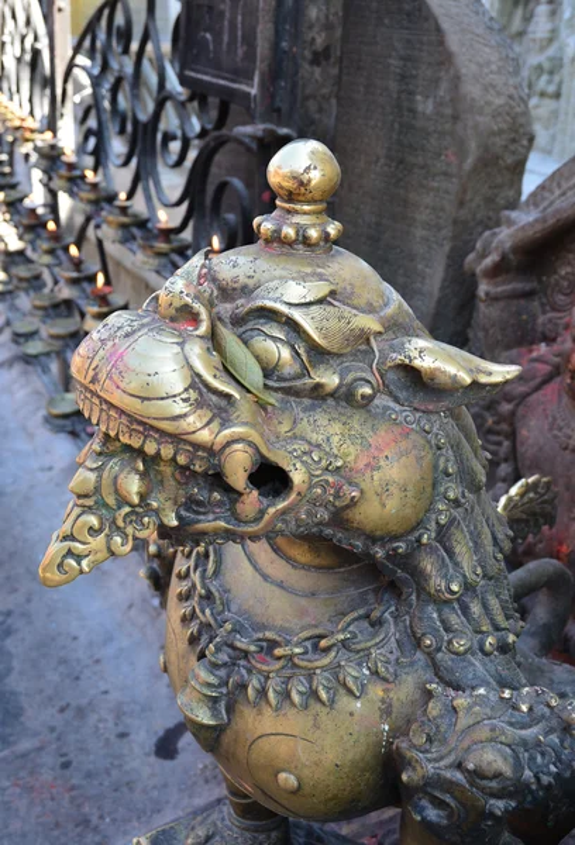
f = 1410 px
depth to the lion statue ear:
114.1 cm
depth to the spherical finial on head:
114.6 cm
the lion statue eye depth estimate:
111.1 cm
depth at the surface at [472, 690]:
121.1 cm
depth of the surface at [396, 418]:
115.6 cm
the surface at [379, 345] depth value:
115.2 cm
